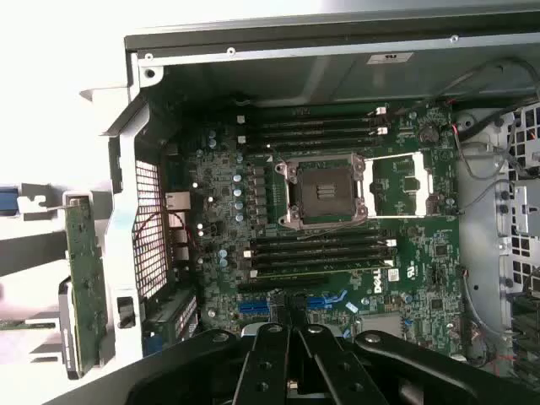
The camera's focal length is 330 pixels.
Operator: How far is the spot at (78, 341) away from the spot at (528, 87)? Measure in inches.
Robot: Roughly 20 in.
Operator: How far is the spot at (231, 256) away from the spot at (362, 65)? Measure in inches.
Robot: Roughly 9 in.
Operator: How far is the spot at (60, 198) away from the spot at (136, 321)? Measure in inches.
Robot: Roughly 9 in.
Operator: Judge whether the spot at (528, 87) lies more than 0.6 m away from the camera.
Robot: No.
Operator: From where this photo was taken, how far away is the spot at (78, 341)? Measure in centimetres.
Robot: Roughly 29 cm.
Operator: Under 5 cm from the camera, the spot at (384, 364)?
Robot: No.
